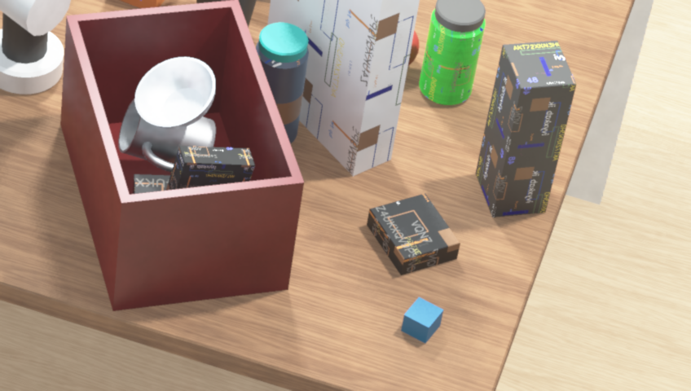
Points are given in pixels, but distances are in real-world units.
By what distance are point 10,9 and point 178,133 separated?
0.838 feet

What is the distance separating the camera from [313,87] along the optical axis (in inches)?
122.15

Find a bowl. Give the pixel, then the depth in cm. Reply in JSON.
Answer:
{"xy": [175, 93], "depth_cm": 299.0}

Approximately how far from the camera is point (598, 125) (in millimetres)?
3924

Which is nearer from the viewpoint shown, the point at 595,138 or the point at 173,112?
the point at 173,112

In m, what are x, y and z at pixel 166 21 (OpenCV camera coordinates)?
(-0.204, -0.199, 3.021)

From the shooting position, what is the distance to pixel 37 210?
9.856ft

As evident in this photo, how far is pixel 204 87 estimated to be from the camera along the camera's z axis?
9.763ft

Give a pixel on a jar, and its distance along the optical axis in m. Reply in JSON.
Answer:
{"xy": [452, 50], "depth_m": 3.139}

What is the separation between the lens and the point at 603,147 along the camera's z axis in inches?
155.50

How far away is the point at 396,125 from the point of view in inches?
121.64

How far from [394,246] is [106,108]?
15.15 inches

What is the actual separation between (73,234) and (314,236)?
0.901 feet

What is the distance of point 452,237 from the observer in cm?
301.1

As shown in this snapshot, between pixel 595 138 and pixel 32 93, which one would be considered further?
pixel 595 138

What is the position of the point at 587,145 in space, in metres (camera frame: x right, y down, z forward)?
(0.362, -0.075, 3.956)

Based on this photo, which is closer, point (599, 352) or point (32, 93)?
point (32, 93)

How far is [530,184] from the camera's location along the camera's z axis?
3054 mm

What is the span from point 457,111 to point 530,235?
217 mm
